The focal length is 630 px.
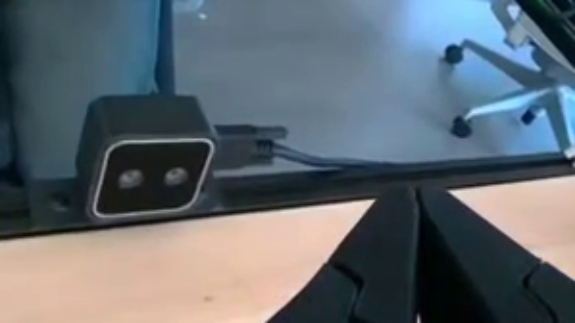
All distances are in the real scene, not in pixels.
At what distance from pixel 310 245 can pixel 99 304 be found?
3.92 inches

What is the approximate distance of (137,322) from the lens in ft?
0.832

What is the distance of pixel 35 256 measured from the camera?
0.843 feet

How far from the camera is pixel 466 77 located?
2.091m

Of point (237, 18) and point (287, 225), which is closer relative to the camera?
point (287, 225)

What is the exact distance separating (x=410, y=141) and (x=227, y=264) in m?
1.510

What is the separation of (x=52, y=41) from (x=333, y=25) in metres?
1.448

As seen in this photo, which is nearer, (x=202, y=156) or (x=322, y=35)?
(x=202, y=156)

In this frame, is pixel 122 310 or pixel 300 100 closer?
pixel 122 310

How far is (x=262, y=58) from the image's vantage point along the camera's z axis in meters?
1.761

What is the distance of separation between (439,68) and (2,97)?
1.639m

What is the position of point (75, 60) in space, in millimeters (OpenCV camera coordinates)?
(-212, -104, 656)

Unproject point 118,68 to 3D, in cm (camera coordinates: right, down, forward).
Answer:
(-17.6, -10.0, 68.0)

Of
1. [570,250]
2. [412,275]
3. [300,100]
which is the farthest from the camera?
[300,100]

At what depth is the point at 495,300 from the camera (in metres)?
0.066

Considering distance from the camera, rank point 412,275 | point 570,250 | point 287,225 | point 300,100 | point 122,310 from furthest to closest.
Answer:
point 300,100, point 570,250, point 287,225, point 122,310, point 412,275

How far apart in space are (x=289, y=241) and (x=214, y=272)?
4.2 centimetres

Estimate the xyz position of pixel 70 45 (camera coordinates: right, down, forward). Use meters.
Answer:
(-0.219, -0.120, 0.657)

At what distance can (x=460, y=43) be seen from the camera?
7.222 feet

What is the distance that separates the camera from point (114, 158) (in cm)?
24.4

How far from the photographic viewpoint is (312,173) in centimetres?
33.9

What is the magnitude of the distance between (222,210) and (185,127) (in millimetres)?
60

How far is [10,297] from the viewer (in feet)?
0.800
